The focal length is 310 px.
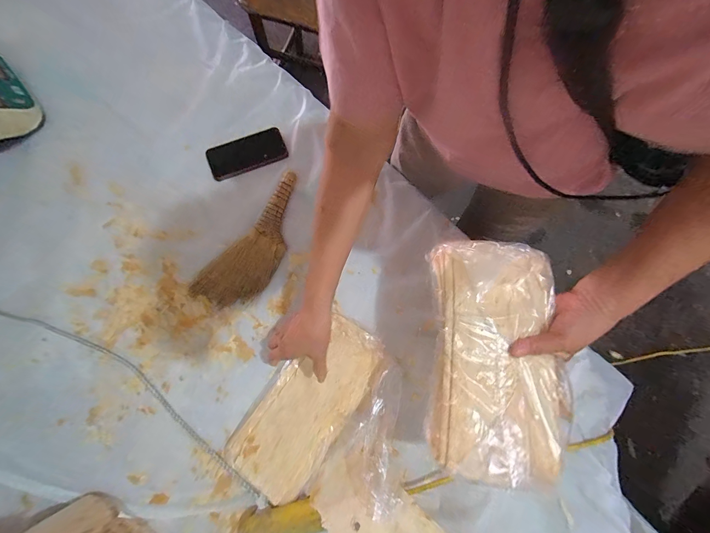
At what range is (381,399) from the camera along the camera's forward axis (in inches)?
19.75

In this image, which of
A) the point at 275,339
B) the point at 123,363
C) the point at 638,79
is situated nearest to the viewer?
the point at 638,79

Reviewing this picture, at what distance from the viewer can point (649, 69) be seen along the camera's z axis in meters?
0.188

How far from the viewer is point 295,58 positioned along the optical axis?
4.275ft

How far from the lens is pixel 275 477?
51.6 cm

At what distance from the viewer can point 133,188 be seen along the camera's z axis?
62.9cm

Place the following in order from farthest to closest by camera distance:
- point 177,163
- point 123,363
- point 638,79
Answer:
point 177,163
point 123,363
point 638,79

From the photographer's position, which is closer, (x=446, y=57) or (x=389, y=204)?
(x=446, y=57)

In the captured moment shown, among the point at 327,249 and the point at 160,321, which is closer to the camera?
the point at 327,249

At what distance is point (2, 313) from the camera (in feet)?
1.884

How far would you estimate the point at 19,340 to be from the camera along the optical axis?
0.565m

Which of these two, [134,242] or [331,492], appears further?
[134,242]

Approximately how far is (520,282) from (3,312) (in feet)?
2.913

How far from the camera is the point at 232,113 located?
0.674 m

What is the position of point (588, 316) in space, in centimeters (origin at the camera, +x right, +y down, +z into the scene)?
(27.6, 5.9, 36.8)

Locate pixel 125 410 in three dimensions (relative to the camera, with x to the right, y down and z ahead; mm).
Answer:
(-411, 258, 558)

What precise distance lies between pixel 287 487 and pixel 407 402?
9.66 inches

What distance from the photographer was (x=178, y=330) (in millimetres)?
583

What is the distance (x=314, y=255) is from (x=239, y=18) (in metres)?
1.920

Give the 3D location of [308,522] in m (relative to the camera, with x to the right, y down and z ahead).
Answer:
(-0.073, 0.404, 0.492)

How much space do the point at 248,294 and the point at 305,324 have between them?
0.699 ft

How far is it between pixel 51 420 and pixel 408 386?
64.1cm

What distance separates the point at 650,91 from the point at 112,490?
2.755ft
